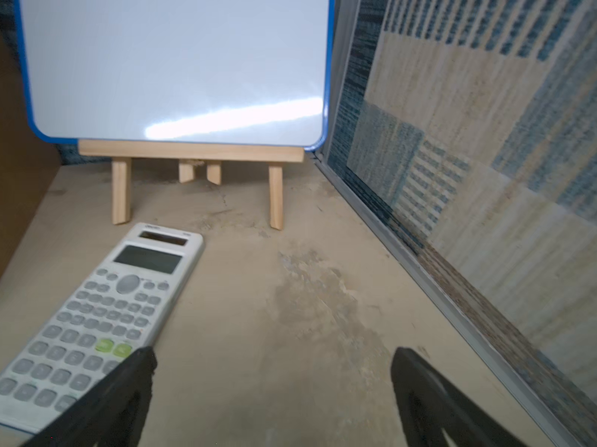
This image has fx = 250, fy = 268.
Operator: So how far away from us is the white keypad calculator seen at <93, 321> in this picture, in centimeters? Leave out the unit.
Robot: 17.6
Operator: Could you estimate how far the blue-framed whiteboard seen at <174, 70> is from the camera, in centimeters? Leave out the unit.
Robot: 23.4
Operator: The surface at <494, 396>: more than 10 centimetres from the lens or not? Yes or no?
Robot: Yes.
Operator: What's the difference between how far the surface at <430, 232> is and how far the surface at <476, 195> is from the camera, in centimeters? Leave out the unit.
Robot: 5.8
